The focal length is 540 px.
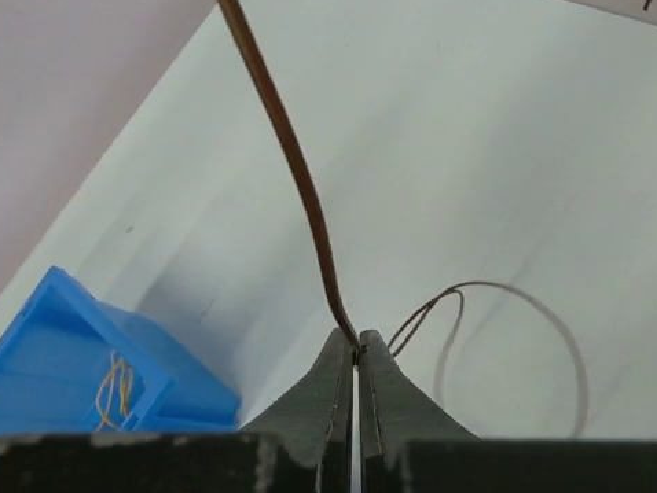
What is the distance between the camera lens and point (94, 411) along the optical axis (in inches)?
19.01

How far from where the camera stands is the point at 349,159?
472 mm

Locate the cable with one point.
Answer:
(283,138)

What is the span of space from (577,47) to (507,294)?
210mm

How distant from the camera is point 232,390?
0.438 m

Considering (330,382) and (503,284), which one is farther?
(503,284)

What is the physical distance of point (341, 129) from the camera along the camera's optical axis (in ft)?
1.600

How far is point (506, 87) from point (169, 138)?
0.341 m

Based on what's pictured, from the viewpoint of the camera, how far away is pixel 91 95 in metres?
0.618

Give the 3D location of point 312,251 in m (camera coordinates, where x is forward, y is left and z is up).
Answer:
(0.455, 0.013, -0.005)

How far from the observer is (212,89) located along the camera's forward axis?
57.7 cm

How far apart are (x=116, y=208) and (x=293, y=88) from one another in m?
0.222

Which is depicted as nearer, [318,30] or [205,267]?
[205,267]

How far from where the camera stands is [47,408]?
1.487ft

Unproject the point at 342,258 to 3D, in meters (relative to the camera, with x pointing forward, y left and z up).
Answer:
(0.440, -0.012, -0.010)

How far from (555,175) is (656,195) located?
6.9 cm

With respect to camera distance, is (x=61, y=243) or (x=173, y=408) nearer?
(x=173, y=408)

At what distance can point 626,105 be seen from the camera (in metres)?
0.389
